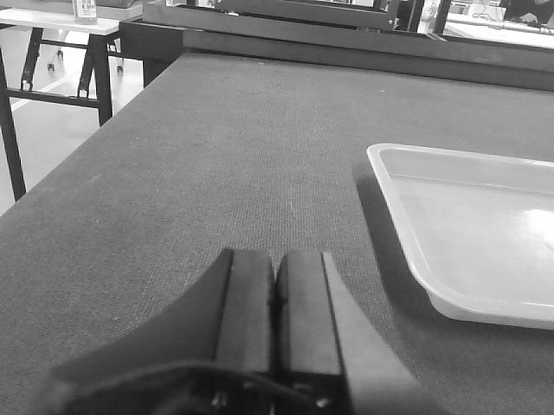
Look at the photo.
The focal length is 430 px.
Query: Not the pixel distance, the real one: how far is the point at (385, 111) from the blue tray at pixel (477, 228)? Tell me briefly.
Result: Roughly 34.2cm in a straight line.
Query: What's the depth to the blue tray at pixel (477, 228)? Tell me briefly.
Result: Its depth is about 40.1cm.
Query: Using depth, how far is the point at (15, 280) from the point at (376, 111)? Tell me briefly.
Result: 56.2cm
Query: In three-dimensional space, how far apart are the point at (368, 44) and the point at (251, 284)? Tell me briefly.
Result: 93.3cm or so.
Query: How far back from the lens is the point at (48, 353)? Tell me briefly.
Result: Approximately 24.0cm.
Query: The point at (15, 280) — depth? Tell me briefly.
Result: Approximately 28.7cm.
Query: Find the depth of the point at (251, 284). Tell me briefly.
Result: It's about 9.3cm away.
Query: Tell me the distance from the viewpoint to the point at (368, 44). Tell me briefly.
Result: The camera is 93.5cm from the point at (368, 44).
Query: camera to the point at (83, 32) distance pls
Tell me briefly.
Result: It's 119.4cm away.
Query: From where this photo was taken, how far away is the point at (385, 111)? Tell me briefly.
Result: 70.1cm or so.
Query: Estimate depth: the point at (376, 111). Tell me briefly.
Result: Around 69.2cm.
